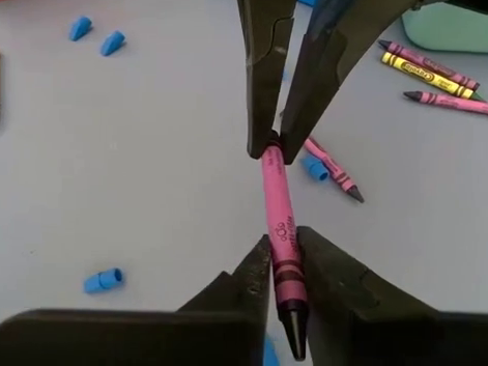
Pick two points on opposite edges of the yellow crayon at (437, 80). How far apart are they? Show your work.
Actual span ≈ 8.6 cm
Edge pixels: (382, 56), (480, 100)
Span in pixels = sqrt((480 - 382)^2 + (100 - 56)^2) = 107 px
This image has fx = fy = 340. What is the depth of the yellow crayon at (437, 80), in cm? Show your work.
Distance from the camera = focal length * actual span / span in pixels = 340 * 8.6 / 107 = 27.3 cm
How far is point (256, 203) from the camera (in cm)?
23.3
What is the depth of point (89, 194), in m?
0.24
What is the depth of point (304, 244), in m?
0.09
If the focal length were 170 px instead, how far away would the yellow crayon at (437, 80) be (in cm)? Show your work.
Distance from the camera = focal length * actual span / span in pixels = 170 * 8.6 / 107 = 13.7 cm
